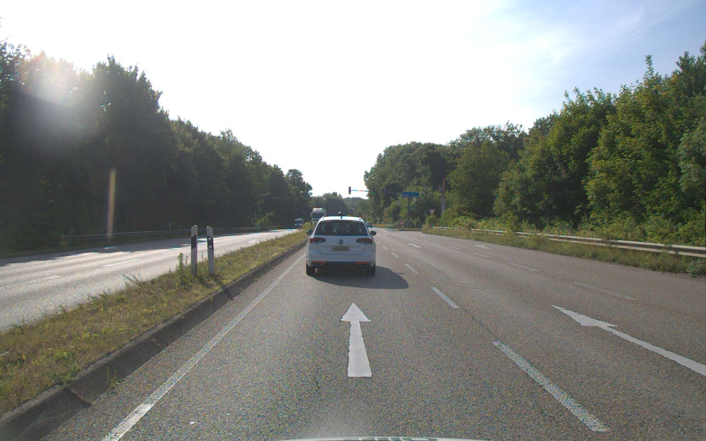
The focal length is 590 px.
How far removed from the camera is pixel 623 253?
20655mm

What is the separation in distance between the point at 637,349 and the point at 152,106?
51.9 m

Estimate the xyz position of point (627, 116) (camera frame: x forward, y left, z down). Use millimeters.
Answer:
(28386, -12826, -4595)

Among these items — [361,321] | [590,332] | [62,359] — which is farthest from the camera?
[361,321]

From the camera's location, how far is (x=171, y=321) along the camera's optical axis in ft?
25.6

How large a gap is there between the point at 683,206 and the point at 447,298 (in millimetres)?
16866

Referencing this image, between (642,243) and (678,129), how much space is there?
6657 millimetres

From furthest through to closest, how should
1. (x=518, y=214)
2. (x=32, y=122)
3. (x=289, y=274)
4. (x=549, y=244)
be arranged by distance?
(x=518, y=214), (x=32, y=122), (x=549, y=244), (x=289, y=274)

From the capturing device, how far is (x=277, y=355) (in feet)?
21.7

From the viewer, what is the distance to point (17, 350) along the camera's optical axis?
5830 mm

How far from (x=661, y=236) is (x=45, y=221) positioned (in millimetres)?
34061

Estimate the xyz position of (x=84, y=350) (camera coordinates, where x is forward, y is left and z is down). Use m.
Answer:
(5.78, 2.68, 1.24)

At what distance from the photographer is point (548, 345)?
23.4 feet

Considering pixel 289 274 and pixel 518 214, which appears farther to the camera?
pixel 518 214

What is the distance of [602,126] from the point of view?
1247 inches

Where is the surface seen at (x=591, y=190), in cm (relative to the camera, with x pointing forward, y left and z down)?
(2835, -1111, -122)

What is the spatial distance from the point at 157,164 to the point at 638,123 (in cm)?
3855

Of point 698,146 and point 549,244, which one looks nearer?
point 698,146

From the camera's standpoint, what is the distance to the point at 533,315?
937cm

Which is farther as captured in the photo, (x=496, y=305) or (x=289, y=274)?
(x=289, y=274)

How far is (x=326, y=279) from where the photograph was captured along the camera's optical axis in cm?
1407

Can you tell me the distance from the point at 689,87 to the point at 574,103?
8.96 meters

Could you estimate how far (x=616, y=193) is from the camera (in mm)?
26141
